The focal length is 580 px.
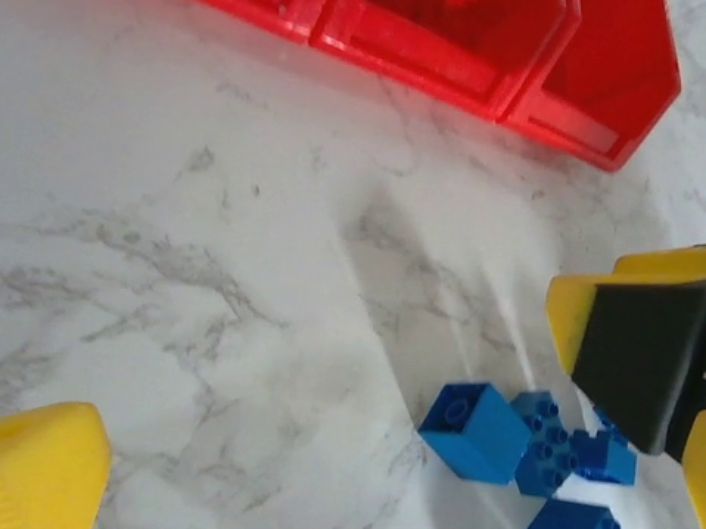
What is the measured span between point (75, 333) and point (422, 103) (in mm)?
215

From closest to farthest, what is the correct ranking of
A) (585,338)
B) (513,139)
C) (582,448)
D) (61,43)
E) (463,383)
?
(585,338)
(61,43)
(463,383)
(582,448)
(513,139)

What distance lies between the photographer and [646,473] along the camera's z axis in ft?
1.272

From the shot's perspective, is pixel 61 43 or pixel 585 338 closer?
pixel 585 338

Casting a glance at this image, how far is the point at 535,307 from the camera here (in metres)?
0.352

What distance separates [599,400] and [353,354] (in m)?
0.116

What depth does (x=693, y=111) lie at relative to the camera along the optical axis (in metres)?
0.545

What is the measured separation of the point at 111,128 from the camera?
0.227 meters

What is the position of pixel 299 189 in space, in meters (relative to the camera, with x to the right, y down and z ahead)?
(-0.024, -0.035, 0.270)

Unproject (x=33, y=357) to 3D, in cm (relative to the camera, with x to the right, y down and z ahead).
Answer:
(-10.7, 3.1, 19.9)

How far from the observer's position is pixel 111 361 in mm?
212

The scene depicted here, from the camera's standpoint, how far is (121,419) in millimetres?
210

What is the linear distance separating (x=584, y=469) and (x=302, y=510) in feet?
0.583

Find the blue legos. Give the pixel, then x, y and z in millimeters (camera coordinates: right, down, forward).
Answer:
[532, 459], at (95, 103, 299)

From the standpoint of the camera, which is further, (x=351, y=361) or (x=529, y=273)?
(x=529, y=273)

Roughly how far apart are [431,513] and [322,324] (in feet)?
0.354

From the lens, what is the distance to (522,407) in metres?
0.313

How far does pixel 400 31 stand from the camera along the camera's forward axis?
265mm
